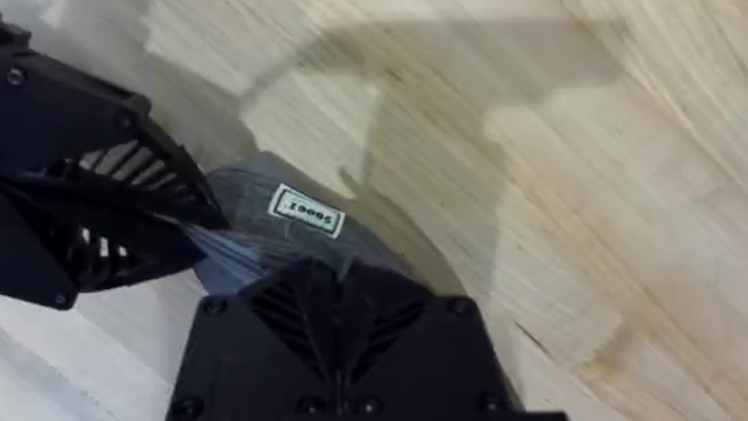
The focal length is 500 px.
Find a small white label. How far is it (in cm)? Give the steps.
Location: (306, 210)
Opposite edges: (271, 196), (341, 230)
Span in the image = √((341 − 271)² + (230 − 196)²) = 78 px
Physical span ≈ 3.9 cm
Distance from the camera = focal length × physical span / span in the image = 500 × 3.9 / 78 = 25.0 cm
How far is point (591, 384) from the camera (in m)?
0.308
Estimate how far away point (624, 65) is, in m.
0.260
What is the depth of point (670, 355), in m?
0.300
